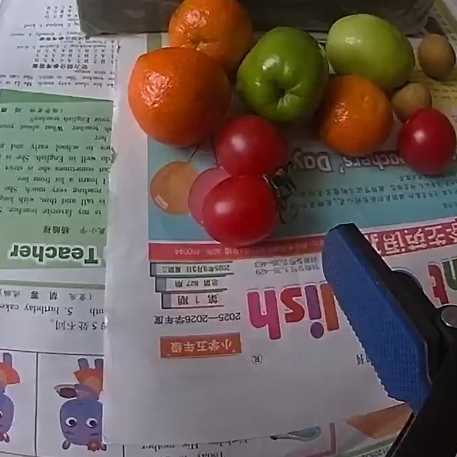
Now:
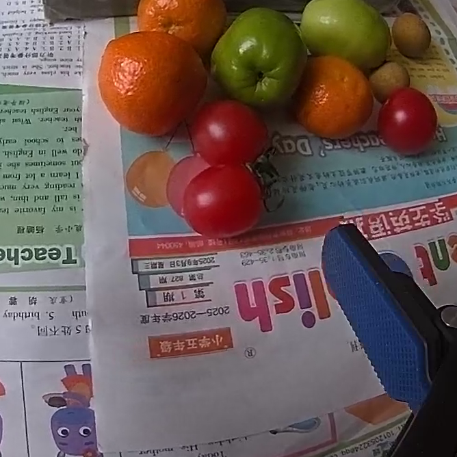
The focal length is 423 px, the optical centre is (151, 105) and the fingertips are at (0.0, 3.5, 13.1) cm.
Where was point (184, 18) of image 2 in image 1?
[212, 35]
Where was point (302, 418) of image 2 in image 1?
[303, 426]
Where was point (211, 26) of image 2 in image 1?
[237, 44]
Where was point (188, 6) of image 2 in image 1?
[216, 24]
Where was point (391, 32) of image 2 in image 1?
[416, 53]
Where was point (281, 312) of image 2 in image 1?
[291, 322]
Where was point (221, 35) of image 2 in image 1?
[247, 53]
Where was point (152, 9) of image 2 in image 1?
[182, 26]
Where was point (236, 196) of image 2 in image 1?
[252, 206]
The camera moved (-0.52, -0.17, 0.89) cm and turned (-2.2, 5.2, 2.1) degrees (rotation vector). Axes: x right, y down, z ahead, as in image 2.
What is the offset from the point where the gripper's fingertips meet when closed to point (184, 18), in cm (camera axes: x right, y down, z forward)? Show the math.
Match in image 1: (212, 35)
Lens distortion: small
Without the rotation = (212, 35) rotated by (2.2, -5.2, -2.1) degrees = (171, 17)
Disparity in x = 171 - 184 = -13 px
Pixels from centre = 171 - 151 = 20 px
Depth = (focal length * move right - pixels from centre * move ahead) / disparity = (423 * (-0.52) - 20 * 0.89) / (-13) = (-219.96 - 17.8) / (-13) = -237.76 / (-13) = 18.3 cm
Right of the camera = (x - centre x) * depth / focal length = (184 - 151) * 18.3 / 423 = 1.4 cm
Down from the camera = (y - centre y) * depth / focal length = (18 - 105) * 18.3 / 423 = -3.8 cm
Offset = (right, down, depth) - fingertips = (1.4, -3.8, 18.3) - (0.0, 3.5, 13.1) = (1.4, -7.3, 5.2) cm
Between the fingers? no
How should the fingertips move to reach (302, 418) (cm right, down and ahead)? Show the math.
Match in image 1: (303, 426)
Lens distortion: too large to triangulate
Estimated depth: about 11.3 cm
Right of the camera: about 5.4 cm
Down from the camera: about 11.1 cm
Offset = (right, down, depth) - fingertips = (5.4, 11.1, 11.3) - (0.0, 3.5, 13.1) = (5.4, 7.6, -1.8) cm
Between the fingers? no
